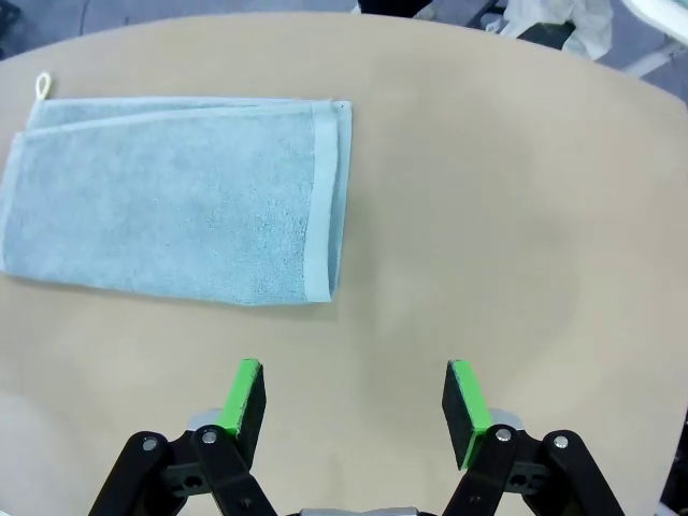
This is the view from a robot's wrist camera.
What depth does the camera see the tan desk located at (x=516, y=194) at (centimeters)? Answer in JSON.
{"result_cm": 31.2}
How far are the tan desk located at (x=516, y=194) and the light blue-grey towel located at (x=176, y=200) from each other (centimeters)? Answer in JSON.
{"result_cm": 29.1}
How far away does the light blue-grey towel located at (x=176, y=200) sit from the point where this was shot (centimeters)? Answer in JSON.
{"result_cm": 30.5}
